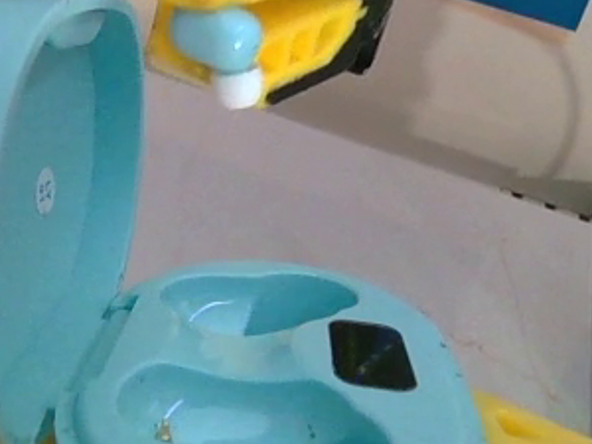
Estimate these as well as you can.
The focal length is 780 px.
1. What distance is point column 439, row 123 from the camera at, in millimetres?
~734 millimetres
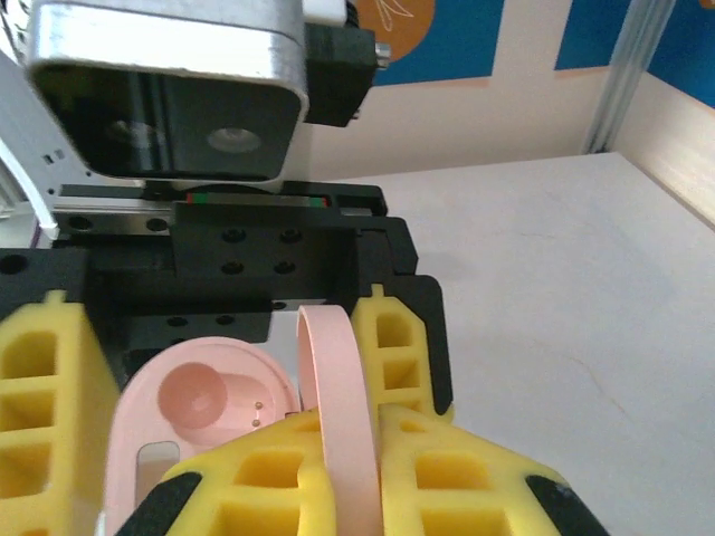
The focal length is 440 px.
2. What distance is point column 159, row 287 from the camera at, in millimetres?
~131 millimetres
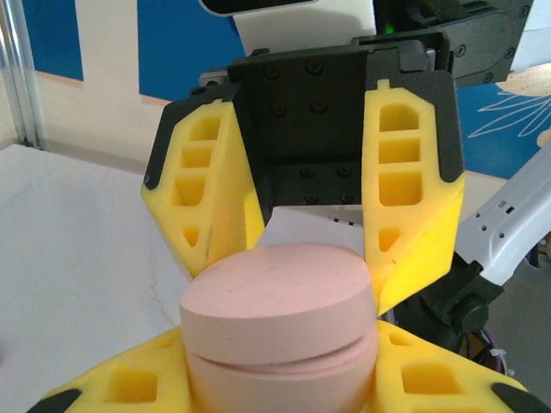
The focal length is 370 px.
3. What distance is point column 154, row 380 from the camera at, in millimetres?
~67 millimetres
